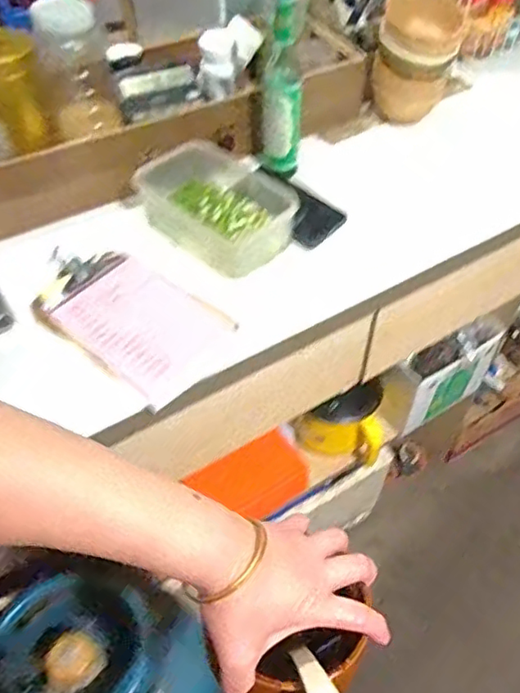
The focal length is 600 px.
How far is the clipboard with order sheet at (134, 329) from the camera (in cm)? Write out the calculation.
Edges: (54, 252), (203, 365)
True size ≈ 21.1 cm
Apparent size = √((203 − 54)² + (365 − 252)²) = 187 px
Depth = focal length × true size ÷ apparent size = 600 × 21.1 ÷ 187 = 67.7 cm
